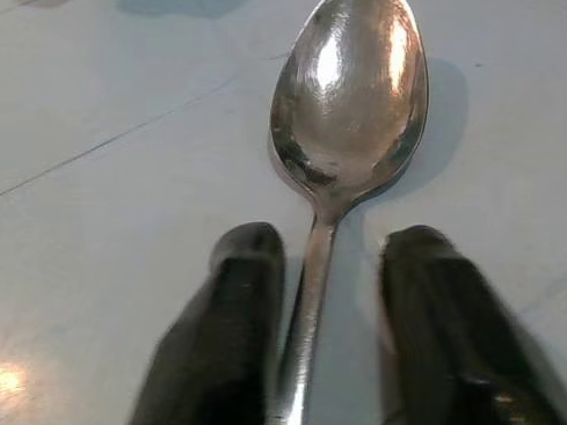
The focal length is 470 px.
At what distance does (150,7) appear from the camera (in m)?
0.173

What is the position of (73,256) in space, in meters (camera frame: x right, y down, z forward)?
(-0.051, 0.011, 0.115)

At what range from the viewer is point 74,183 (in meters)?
0.129

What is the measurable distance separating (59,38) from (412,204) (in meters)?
0.138

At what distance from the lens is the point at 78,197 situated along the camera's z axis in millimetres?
126

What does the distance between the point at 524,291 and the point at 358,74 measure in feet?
0.217

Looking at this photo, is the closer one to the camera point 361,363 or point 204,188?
point 361,363

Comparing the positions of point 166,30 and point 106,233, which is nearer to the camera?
point 106,233

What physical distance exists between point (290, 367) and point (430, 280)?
0.105 ft

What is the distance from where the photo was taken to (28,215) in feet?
0.410

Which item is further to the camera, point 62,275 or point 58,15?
point 58,15

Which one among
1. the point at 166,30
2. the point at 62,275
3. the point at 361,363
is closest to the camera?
the point at 361,363

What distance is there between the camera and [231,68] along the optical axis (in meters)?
0.145

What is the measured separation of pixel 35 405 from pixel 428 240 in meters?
0.086

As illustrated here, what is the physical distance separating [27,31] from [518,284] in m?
0.182

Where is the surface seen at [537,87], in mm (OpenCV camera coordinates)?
(69, -34, 125)

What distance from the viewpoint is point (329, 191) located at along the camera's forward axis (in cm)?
11.7

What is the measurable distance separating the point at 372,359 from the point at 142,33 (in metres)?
0.135

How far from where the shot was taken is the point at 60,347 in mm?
101

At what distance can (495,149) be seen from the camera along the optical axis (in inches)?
4.50

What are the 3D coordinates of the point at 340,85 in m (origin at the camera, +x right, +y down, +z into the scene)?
(0.015, -0.033, 0.123)

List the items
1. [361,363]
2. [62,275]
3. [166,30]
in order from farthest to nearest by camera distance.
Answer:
1. [166,30]
2. [62,275]
3. [361,363]

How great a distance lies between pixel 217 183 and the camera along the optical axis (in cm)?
12.0
